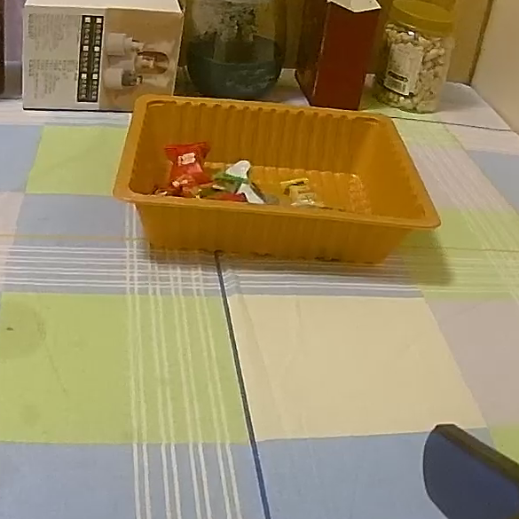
1. The location of the white box at (x=101, y=45): how do I move the orange tray at (x=389, y=230) there, using the camera's left/right, up/down and forward/back?
[A] left: 27.6 cm, up: 22.4 cm, forward: 18.1 cm
[B] right: 27.6 cm, down: 22.4 cm, forward: 18.1 cm
[C] left: 27.6 cm, down: 22.4 cm, forward: 18.1 cm
[D] right: 27.6 cm, up: 22.4 cm, forward: 18.1 cm
A
2. Express, in the camera's frame, the shift needed to bring the snacks at (x=226, y=175) to the location of the orange tray at (x=389, y=230): left/right, up/down, forward/back.
[A] right: 13.5 cm, down: 5.7 cm, back: 8.8 cm
[B] left: 13.5 cm, up: 5.7 cm, back: 8.8 cm
[C] left: 13.5 cm, down: 5.7 cm, back: 8.8 cm
[D] right: 13.5 cm, up: 5.7 cm, back: 8.8 cm
A
3. Robot gripper fingers open to 44 cm: is the orange tray at (x=389, y=230) too wide to fit between them?
[A] No
[B] Yes
A
4. Is the red carton at (x=334, y=48) down or up from the snacks, going by the image?
[A] down
[B] up
B
5. The white box at (x=101, y=45) is the target. Which way does the red carton at (x=334, y=48) have to move in the image to reach it, right or left?
[A] right
[B] left
B
6. For the nut jar, the stationary target, which direction must the red carton at (x=334, y=48) be moved horizontally in the image?
[A] right
[B] left
A
7. compared to the nut jar, is the orange tray at (x=389, y=230) farther from or closer to the camera?
[A] farther
[B] closer
B
8. Against the snacks, is the nut jar down or up in the picture?
[A] down
[B] up
B
